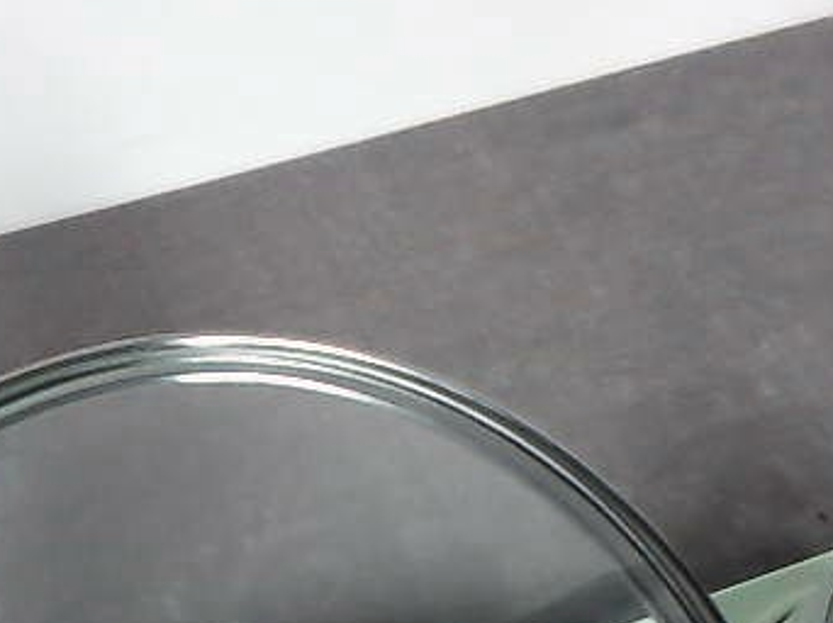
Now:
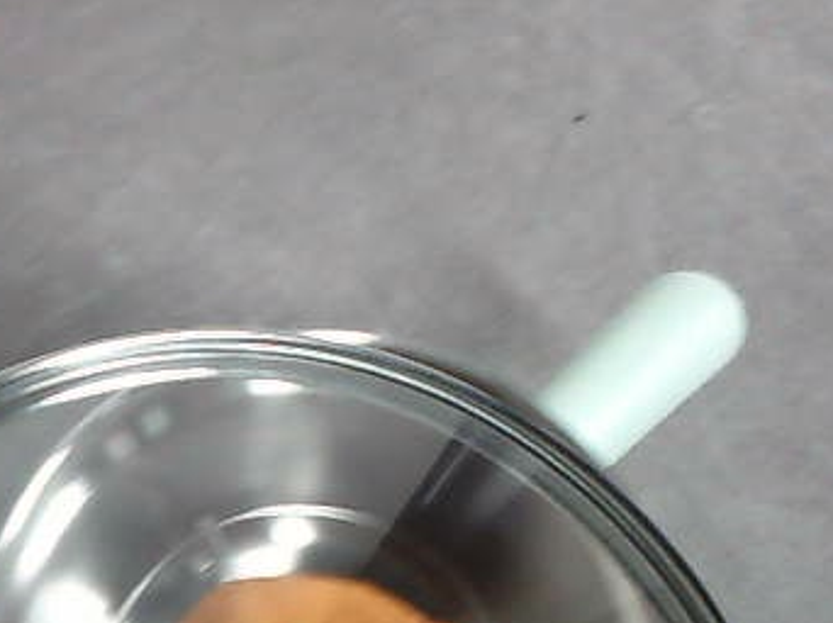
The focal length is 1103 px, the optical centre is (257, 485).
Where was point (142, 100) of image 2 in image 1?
[805, 271]
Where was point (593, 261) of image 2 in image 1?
out of view
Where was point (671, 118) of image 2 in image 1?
out of view
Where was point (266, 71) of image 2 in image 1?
out of view
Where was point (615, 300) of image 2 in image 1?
out of view
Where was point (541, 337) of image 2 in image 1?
out of view
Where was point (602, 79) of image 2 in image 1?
out of view
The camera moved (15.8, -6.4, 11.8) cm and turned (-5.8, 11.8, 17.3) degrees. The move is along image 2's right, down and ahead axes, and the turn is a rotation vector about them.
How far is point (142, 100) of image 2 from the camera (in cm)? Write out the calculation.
In image 1: (805, 271)
Lens distortion: small
Corrected for the turn = (805, 271) rotated by (5.8, -11.8, -17.3) degrees = (461, 57)
Shift in x = 461 - 142 = 319 px
Pixels from centre = 461 - 257 = 204 px
Depth = (focal length * move right - pixels from centre * move ahead) / shift = (1103 * 15.8 - 204 * 11.8) / 319 = (17427.4 - 2407.2) / 319 = 15020.2 / 319 = 47.1 cm
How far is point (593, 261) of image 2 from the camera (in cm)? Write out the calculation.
In image 1: out of view, so can't triangulate
Estimated depth ~ 46.3 cm
